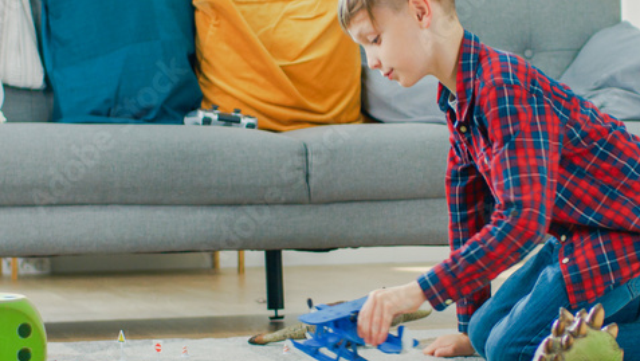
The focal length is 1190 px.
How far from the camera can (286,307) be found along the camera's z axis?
282 centimetres

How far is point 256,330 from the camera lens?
93.9 inches

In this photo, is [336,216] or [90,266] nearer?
[336,216]

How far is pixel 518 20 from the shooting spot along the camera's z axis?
2.88 m

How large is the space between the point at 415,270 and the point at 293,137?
4.64ft

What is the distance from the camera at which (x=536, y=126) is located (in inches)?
59.9

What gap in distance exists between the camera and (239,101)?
2.64 meters

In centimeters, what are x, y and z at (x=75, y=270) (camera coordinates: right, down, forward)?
(-73, 27, 367)

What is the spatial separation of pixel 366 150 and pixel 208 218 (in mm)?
328

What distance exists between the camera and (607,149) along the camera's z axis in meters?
1.65

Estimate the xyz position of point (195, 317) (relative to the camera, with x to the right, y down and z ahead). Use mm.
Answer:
(-270, 296, 2637)

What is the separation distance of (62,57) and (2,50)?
13 cm

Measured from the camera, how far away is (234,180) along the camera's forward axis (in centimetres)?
226

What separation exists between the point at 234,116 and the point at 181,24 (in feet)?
1.03

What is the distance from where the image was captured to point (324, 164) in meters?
2.29

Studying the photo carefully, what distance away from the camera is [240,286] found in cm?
324

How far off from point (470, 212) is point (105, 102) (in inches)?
43.5

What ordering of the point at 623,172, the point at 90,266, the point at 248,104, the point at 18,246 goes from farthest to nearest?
the point at 90,266 > the point at 248,104 > the point at 18,246 > the point at 623,172

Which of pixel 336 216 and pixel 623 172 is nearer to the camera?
pixel 623 172

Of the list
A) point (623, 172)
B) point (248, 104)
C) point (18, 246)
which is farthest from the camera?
point (248, 104)

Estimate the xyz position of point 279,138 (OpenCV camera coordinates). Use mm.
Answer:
(-78, -81, 2324)

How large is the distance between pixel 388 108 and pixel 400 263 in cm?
131
